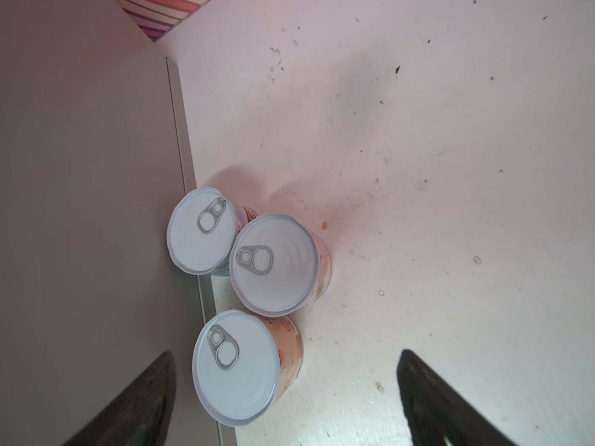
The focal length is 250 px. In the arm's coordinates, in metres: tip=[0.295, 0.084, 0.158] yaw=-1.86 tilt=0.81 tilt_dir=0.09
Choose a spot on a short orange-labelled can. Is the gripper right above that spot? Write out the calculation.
Short orange-labelled can: pixel (236, 367)
Going straight down, the gripper lands at: (339, 323)
Error right in the image: about -0.070 m
Error up in the image: about -0.026 m
Image right, in the arm's axes = (cos(yaw), sin(yaw)) = (cos(-1.86), sin(-1.86)) = (-0.285, -0.958)
Image up, in the arm's axes = (-sin(yaw), cos(yaw)) = (0.958, -0.285)
Move = error right * image right + error up * image up = -0.070 * (-0.285, -0.958) + (-0.026) * (0.958, -0.285) = (-0.005, 0.074) m
New position = tip + move = (0.295, 0.084) + (-0.005, 0.074) = (0.290, 0.158) m
Distance to move = sqrt((-0.005)^2 + 0.074^2) = 0.074 m
Lined up (within 0.02 m)? 0.074 >= 0.02, so no
